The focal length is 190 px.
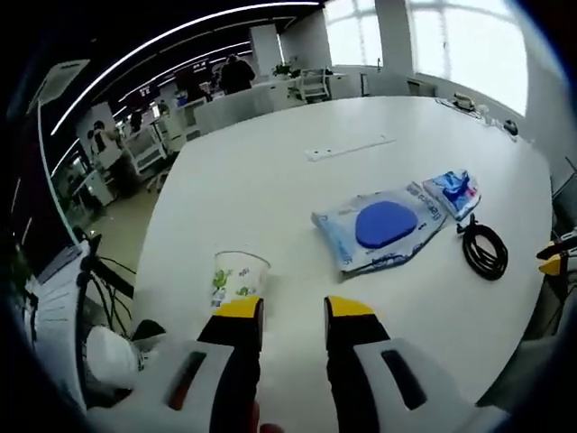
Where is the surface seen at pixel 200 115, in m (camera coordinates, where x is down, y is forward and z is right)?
(-0.526, 0.827, -0.496)

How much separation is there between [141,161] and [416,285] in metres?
2.876

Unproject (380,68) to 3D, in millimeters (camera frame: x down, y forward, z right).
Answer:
(-2437, 2217, 1431)

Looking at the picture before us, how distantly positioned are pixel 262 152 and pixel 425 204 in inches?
17.34

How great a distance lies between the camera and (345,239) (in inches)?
10.16

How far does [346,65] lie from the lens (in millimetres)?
2949

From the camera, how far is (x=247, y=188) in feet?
1.345

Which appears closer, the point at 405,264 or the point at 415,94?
the point at 405,264

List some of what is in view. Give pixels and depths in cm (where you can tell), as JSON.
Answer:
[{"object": "white power strip", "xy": [347, 148], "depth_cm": 46.9}, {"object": "paper cup", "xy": [240, 276], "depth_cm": 19.0}, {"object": "white table", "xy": [271, 180], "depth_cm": 41.2}, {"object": "coiled black cable", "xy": [486, 250]}]

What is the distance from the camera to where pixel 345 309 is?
3.47 inches

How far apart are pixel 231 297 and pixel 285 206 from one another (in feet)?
0.665

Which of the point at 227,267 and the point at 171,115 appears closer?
the point at 227,267

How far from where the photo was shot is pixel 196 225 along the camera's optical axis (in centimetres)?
34.9

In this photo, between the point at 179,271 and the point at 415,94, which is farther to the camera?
the point at 415,94

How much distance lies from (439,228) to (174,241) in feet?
1.603

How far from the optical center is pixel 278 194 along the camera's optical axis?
0.373 m

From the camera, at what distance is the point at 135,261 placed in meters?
1.355

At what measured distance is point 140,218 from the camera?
5.948 feet
